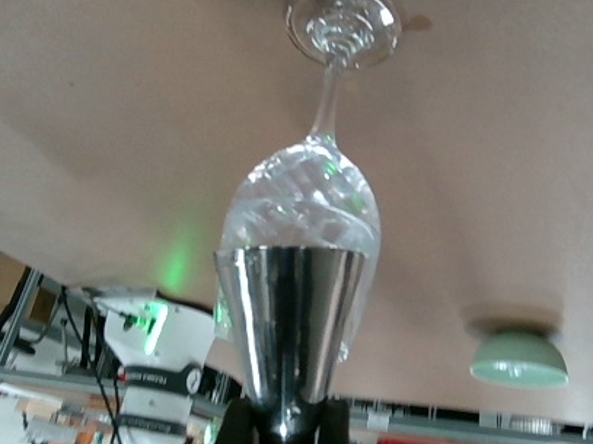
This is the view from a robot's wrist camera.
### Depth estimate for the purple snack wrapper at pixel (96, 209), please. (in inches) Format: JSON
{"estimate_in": null}

